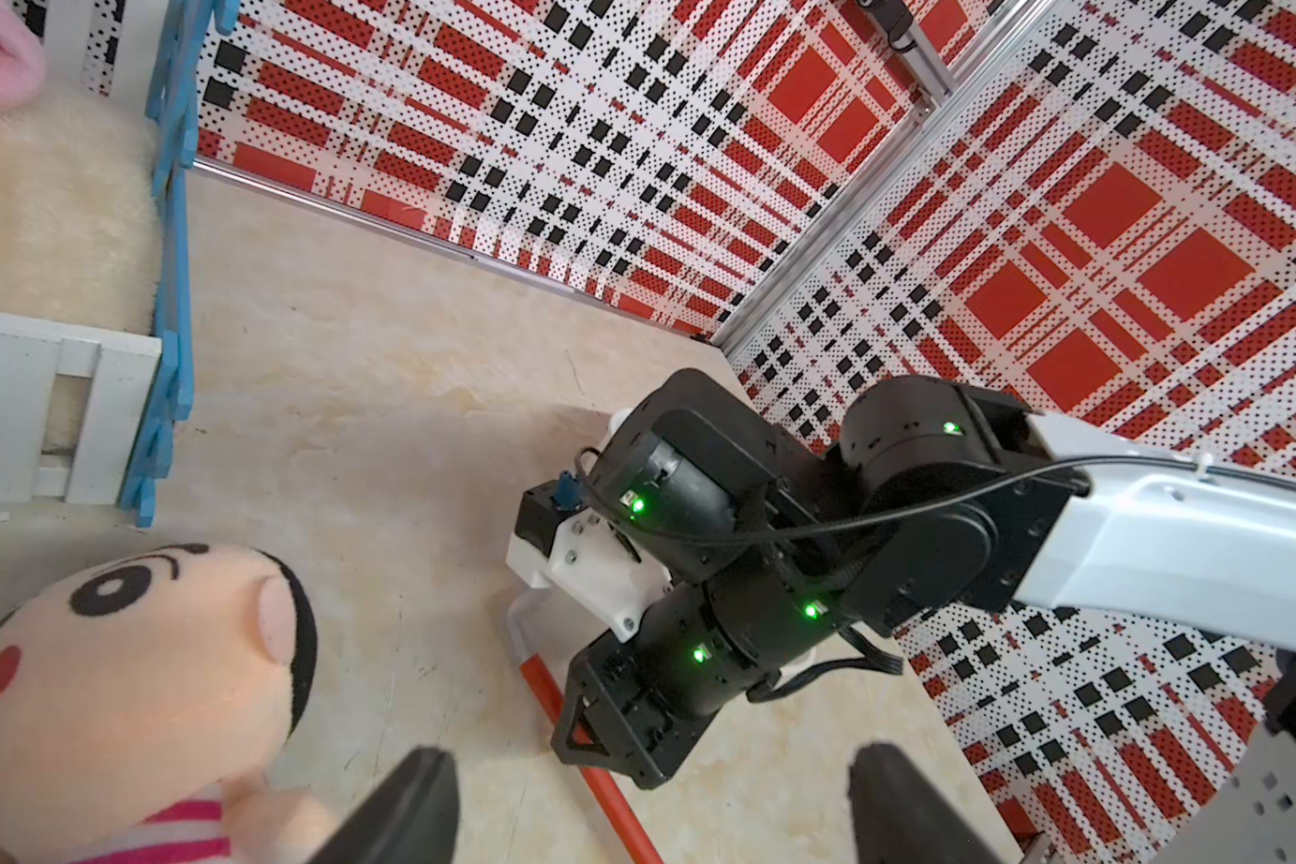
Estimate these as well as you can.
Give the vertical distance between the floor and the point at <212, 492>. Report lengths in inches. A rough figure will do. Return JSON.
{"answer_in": 0}
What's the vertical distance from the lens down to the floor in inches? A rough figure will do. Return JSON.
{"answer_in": 13}
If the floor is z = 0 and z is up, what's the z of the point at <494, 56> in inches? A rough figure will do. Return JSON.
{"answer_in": 7}
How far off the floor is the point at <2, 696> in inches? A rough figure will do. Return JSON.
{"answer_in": 3}
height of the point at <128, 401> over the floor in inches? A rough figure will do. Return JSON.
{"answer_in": 3}
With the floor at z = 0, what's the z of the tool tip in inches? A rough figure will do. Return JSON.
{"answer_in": 10}
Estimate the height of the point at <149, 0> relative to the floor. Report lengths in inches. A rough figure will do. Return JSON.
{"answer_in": 5}
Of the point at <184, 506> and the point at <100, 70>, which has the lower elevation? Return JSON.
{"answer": "point at <184, 506>"}
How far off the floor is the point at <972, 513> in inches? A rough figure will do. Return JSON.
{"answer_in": 11}
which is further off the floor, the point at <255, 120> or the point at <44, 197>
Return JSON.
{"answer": "point at <44, 197>"}
